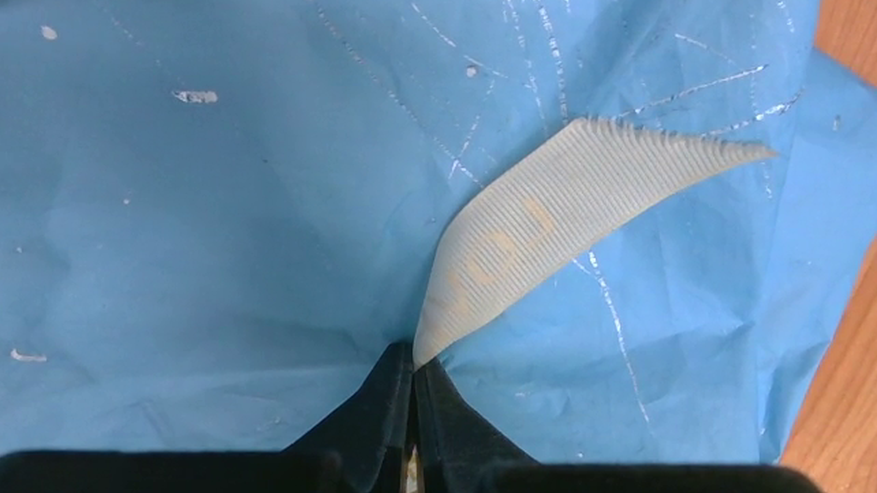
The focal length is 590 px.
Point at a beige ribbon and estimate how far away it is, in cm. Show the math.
Position in the image: (549, 213)
Endpoints: (531, 153), (588, 249)
Size in the image = √((588 - 531)² + (249 - 153)²) = 112 px
Actual size ≈ 2.5 cm
Depth = focal length · actual size / size in the image = 590 · 2.5 / 112 = 13.2 cm
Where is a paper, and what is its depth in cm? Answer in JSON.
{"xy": [165, 227], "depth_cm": 13.1}
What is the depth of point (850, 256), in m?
0.140
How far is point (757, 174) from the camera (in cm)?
12.8
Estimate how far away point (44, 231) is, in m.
0.130
